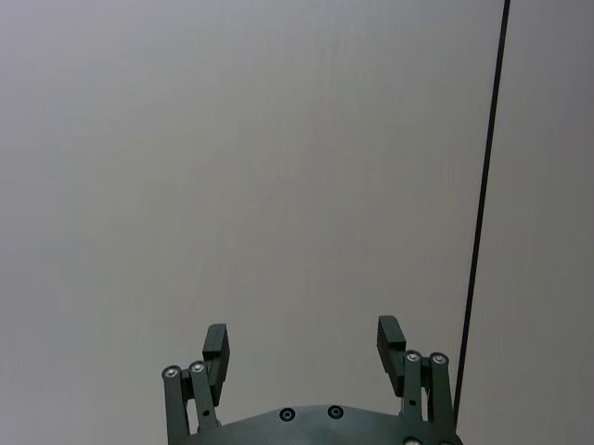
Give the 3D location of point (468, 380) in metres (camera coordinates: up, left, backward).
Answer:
(-0.118, -0.129, -0.270)

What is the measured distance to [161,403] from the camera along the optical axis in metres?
0.329

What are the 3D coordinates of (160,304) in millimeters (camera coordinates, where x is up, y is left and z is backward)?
(-73, 120, -325)

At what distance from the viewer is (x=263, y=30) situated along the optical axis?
0.974 feet

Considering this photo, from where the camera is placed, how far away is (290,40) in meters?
0.292

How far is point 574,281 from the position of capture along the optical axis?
25.1cm

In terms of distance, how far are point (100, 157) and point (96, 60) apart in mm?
89

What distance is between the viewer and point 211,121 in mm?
308

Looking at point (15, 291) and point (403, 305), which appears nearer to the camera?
point (403, 305)

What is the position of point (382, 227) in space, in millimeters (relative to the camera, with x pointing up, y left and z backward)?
(-4, -67, -280)

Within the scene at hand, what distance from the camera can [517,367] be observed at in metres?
0.262

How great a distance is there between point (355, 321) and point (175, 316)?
0.157 meters

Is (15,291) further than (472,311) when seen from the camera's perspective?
Yes

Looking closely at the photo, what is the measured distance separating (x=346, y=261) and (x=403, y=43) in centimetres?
17.1

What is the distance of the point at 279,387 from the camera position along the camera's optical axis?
11.93 inches

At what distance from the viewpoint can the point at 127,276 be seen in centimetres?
33.2

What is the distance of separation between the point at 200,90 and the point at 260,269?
161 mm

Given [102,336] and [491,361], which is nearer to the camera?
[491,361]

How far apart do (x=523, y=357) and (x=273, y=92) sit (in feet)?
0.903

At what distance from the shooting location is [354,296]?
11.28 inches

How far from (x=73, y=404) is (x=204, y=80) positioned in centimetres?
33.0
